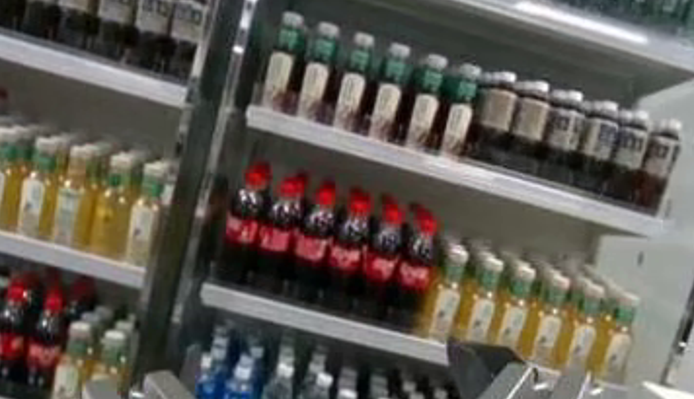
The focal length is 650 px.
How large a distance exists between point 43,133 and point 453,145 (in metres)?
0.843

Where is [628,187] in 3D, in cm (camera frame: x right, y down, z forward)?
(57.2, -2.2, 132.1)

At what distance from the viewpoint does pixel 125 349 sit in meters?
1.268

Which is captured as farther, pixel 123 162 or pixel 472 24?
pixel 472 24

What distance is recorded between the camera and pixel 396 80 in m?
1.277

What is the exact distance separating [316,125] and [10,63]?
776 millimetres

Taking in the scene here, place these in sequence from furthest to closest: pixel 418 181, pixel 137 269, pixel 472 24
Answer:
pixel 418 181 > pixel 472 24 > pixel 137 269

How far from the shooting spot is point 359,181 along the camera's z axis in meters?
1.552

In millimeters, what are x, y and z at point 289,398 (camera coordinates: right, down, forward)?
(-115, 397, 1260)

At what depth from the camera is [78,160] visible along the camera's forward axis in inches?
49.22

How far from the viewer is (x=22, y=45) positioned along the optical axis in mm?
1214

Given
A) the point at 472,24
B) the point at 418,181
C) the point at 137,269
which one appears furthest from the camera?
the point at 418,181

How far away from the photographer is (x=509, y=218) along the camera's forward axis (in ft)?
5.262

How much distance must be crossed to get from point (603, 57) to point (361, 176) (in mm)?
580

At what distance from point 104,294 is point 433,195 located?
0.802 meters

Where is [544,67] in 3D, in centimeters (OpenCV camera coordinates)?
(44.9, -29.8, 150.1)

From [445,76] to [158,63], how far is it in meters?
0.558

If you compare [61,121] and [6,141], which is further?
[61,121]

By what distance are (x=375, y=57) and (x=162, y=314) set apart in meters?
0.635

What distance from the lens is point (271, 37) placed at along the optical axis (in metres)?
1.280

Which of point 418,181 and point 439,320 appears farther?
point 418,181

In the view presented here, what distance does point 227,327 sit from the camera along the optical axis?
1.467 m

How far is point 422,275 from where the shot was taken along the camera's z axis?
1283mm
